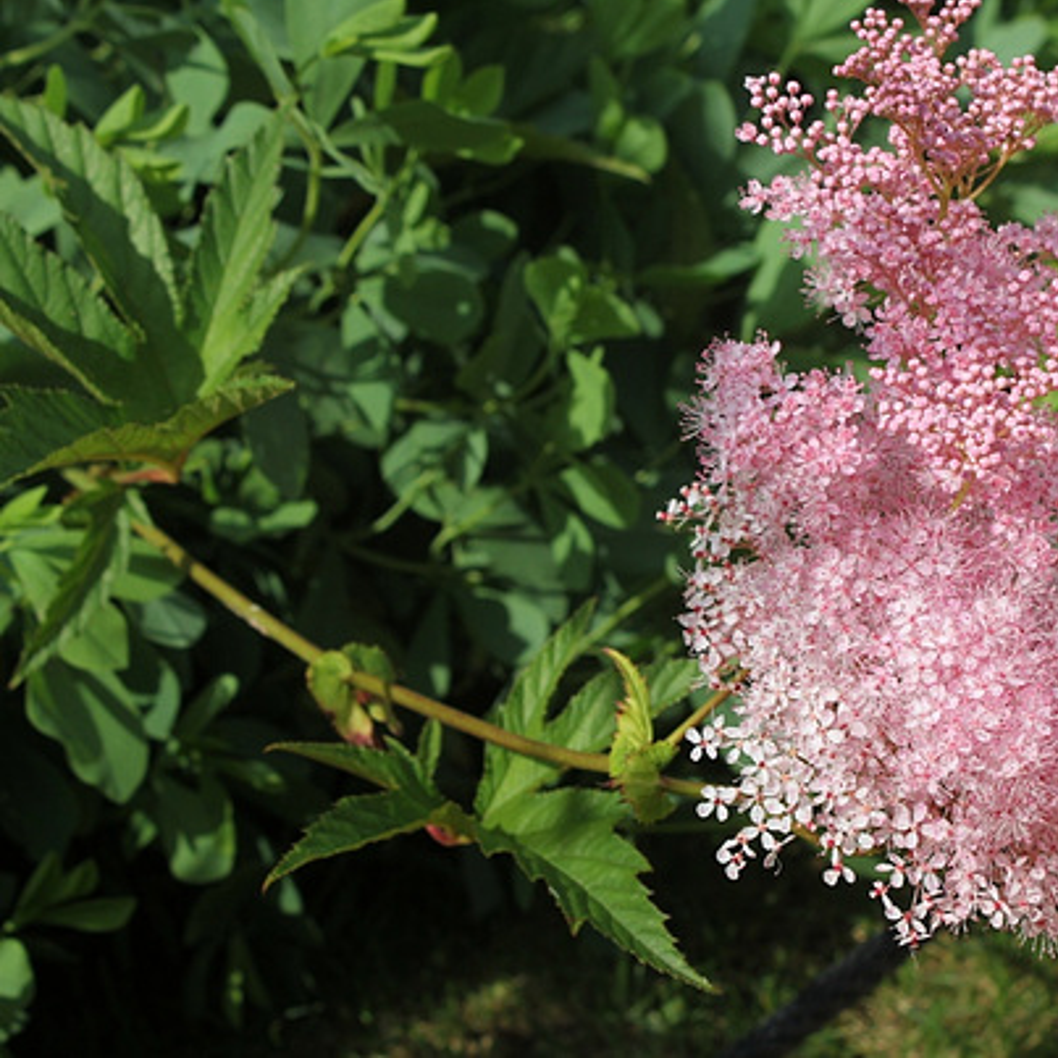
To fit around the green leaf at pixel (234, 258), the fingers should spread 2.3 cm.
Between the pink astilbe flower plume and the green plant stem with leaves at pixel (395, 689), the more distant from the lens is the green plant stem with leaves.
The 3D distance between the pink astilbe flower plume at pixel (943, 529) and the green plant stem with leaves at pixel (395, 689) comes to 14.0 cm.
